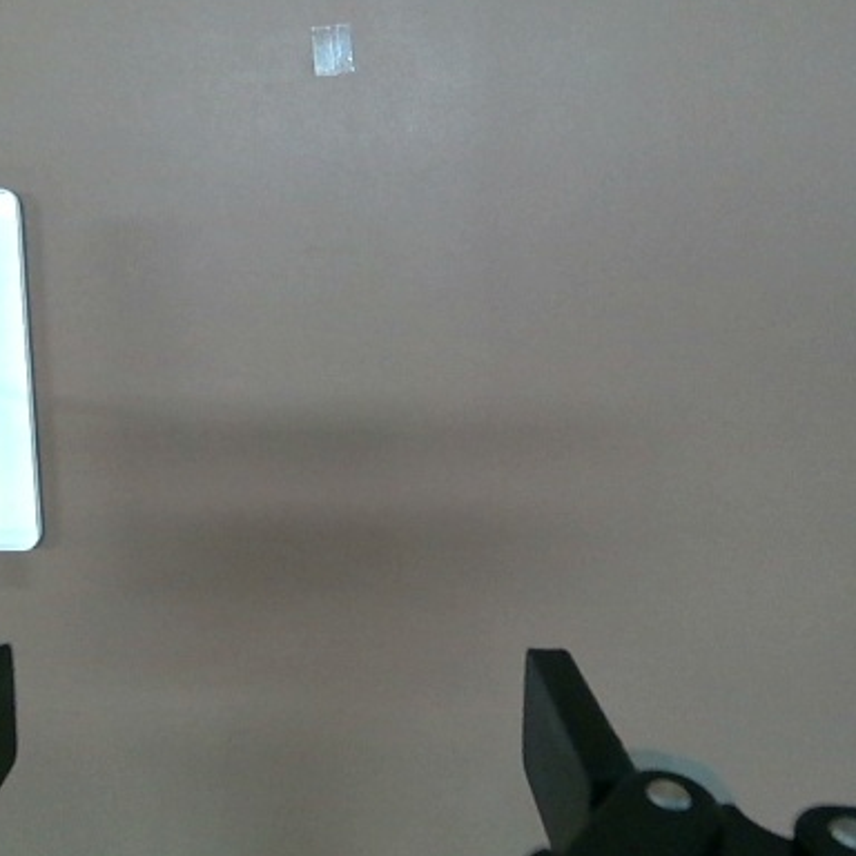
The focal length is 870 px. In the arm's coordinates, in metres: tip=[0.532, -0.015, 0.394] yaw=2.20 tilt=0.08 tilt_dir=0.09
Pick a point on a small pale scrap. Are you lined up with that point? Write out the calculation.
Small pale scrap: at (333, 59)
Spot straight below the gripper: (337, 336)
Offset right in the picture ≈ -0.001 m
Offset up in the picture ≈ 0.174 m
Picture right, in the arm's axes = (cos(yaw), sin(yaw)) = (cos(2.20), sin(2.20)) = (-0.589, 0.808)
Picture up, in the arm's axes = (-sin(yaw), cos(yaw)) = (-0.808, -0.589)
Move = offset right * picture right + offset up * picture up = -0.001 * (-0.589, 0.808) + 0.174 * (-0.808, -0.589) = (-0.140, -0.103) m
Target = tip + move = (0.532, -0.015) + (-0.140, -0.103) = (0.392, -0.118) m
Length of the move = sqrt((-0.140)^2 + (-0.103)^2) = 0.174 m
Lined up (within 0.02 m)? 0.174 >= 0.02, so no
